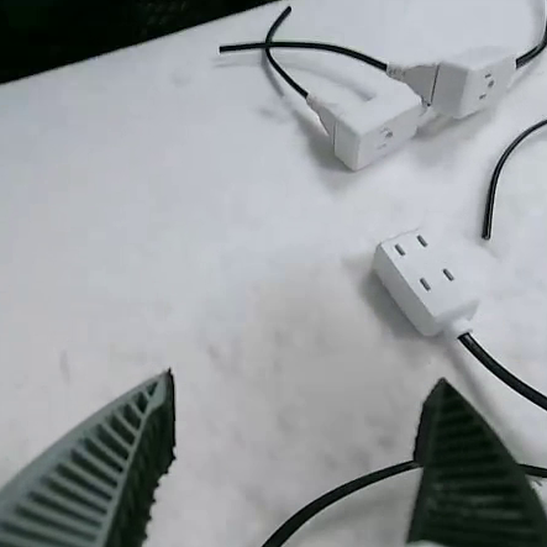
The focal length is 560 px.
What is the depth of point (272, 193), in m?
0.28
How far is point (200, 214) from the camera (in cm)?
27.8
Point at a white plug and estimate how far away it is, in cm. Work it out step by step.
Position in the image: (426, 285)
Endpoints: (392, 238), (461, 333)
Apparent size = √((461 - 392)² + (333 - 238)²) = 117 px
Physical size ≈ 4.9 cm
Distance from the camera = focal length × physical size / apparent size = 560 × 4.9 / 117 = 23.5 cm
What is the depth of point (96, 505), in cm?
9.0
